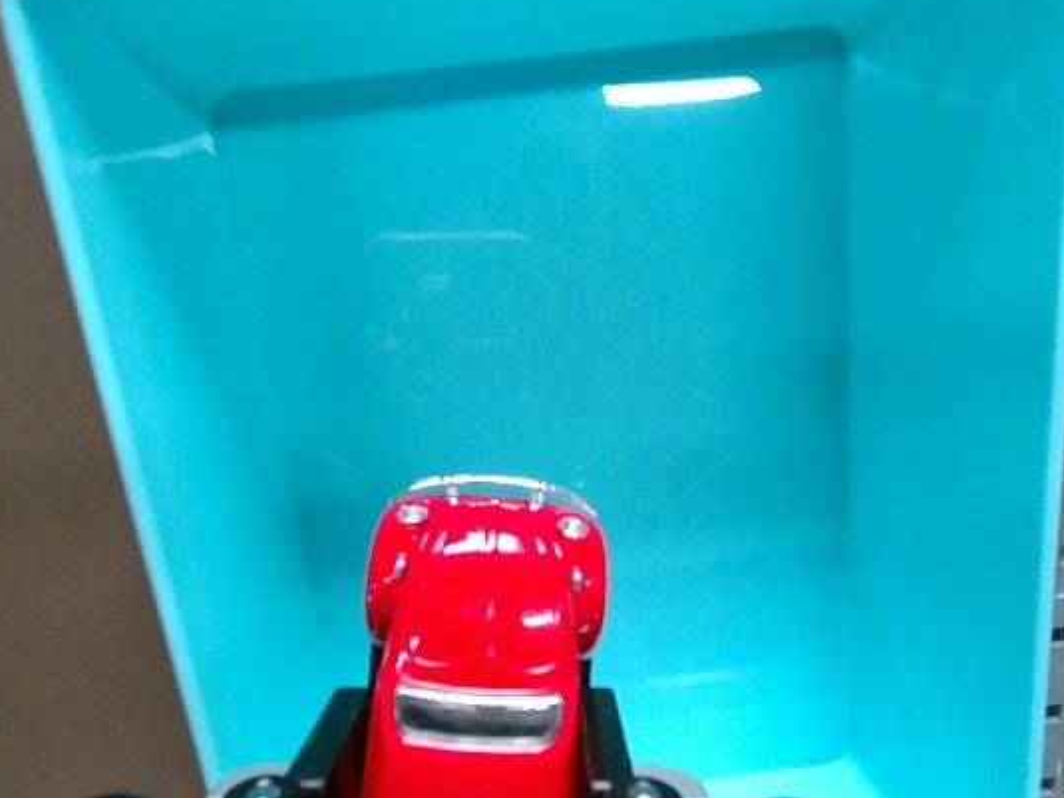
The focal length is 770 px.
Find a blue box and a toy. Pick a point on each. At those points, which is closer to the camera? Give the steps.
Blue box: at (697, 249), depth: about 27.4 cm
Toy: at (486, 590), depth: about 14.5 cm
Comparison: 14.5 < 27.4
Answer: toy
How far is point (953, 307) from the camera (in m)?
0.22
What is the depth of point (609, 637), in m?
0.31
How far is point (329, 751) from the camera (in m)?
0.13
